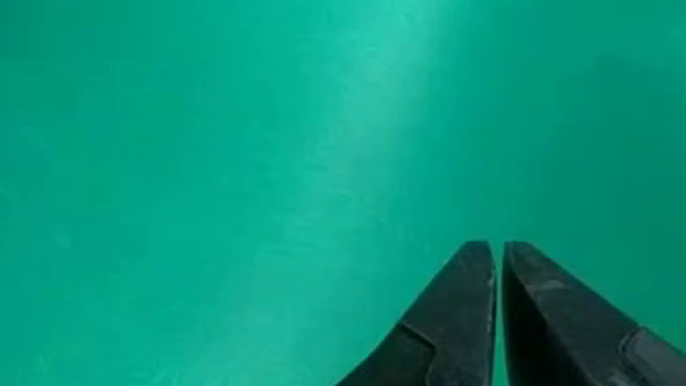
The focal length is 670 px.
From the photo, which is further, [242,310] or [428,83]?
[428,83]

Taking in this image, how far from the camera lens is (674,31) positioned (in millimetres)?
397

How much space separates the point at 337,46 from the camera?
0.38m

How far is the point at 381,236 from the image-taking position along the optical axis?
33.1 cm

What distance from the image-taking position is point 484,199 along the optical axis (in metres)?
0.34

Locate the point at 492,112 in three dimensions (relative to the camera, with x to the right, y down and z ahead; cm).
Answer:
(8.3, -4.5, 36.5)

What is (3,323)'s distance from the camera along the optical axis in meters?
0.31

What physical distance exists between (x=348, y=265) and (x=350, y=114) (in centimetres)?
8.4

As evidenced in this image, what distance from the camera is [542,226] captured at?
0.34 m

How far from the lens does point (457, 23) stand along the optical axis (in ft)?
1.28

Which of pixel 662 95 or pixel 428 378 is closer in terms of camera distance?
pixel 428 378

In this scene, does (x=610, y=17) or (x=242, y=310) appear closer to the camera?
(x=242, y=310)

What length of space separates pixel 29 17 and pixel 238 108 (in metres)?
0.12

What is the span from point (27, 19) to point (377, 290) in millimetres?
234

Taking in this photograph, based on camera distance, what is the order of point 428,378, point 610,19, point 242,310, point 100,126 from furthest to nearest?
point 610,19 → point 100,126 → point 242,310 → point 428,378

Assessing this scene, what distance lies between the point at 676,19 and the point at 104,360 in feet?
1.23

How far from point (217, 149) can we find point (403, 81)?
106 mm

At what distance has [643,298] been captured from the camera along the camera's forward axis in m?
0.32

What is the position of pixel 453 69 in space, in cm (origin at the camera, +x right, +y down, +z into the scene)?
(6.3, -7.1, 37.7)

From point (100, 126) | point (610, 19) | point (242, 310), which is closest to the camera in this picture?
point (242, 310)

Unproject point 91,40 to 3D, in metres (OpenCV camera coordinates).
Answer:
(-0.130, -0.081, 0.375)

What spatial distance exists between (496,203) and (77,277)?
0.20 metres

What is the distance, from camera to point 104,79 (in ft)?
1.19
